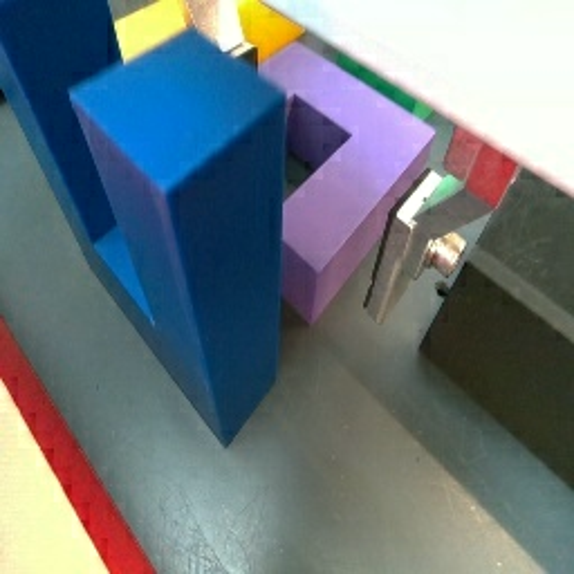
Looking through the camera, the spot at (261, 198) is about 7.8 cm away.
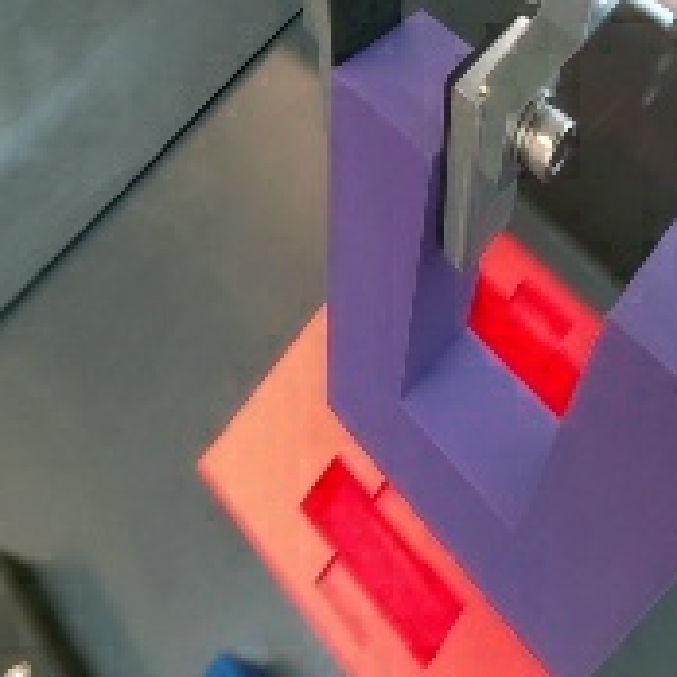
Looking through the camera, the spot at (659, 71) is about 37.0 cm away.
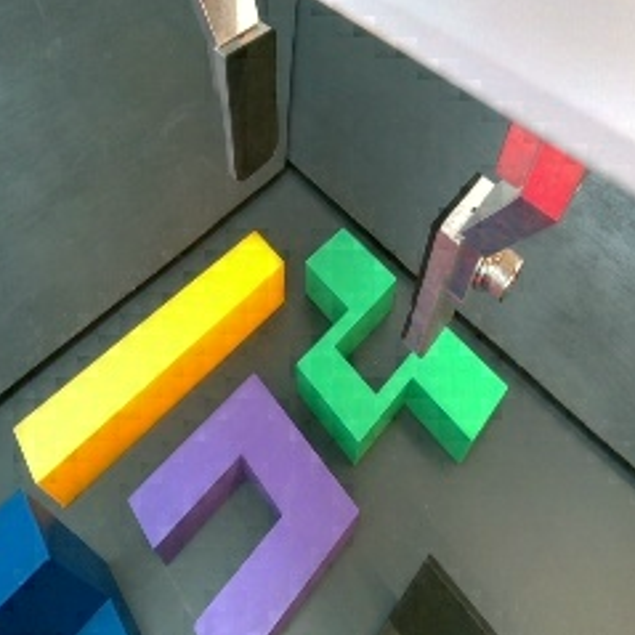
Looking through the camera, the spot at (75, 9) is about 30.7 cm away.
